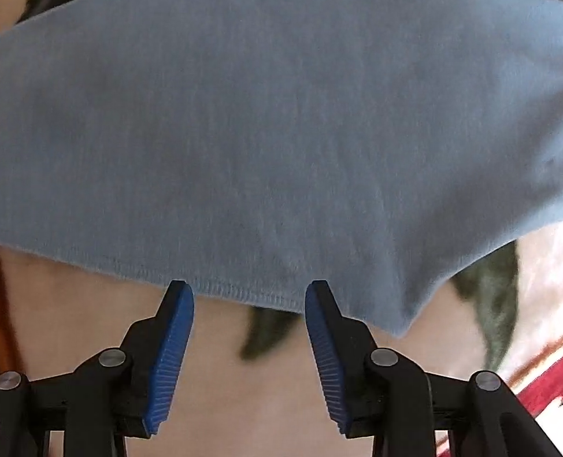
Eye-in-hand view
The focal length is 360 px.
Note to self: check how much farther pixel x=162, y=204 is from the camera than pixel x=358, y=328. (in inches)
3.4 inches.
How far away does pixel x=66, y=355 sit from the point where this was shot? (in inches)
6.7 inches.
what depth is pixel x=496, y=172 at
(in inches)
6.8 inches.
